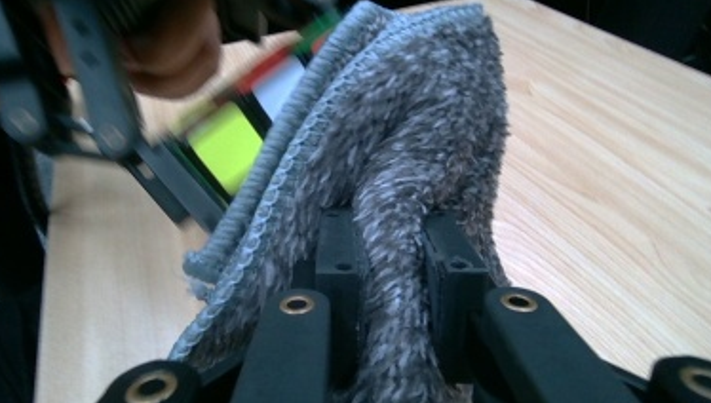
Q1. Tell which is farther away: the spot at pixel (502, 356) or the spot at pixel (632, 86).
A1. spot at pixel (632, 86)

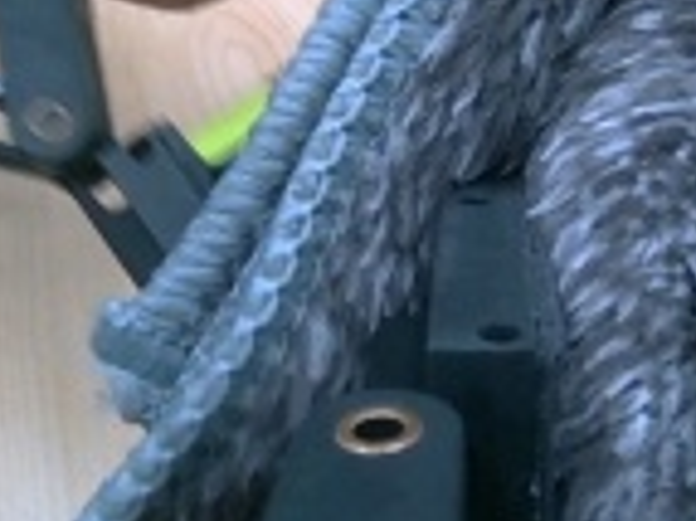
Q2. Tell which is farther away: the spot at pixel (348, 445) or the spot at pixel (430, 226).
A2. spot at pixel (430, 226)

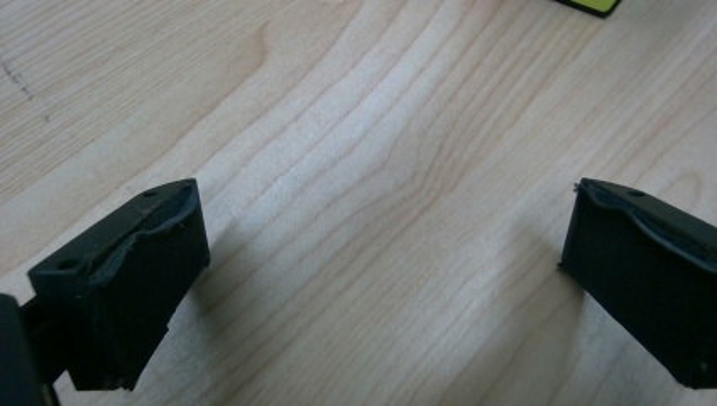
Q3. Tell which is farther away: the spot at pixel (547, 381) or the spot at pixel (322, 53).
A3. spot at pixel (322, 53)

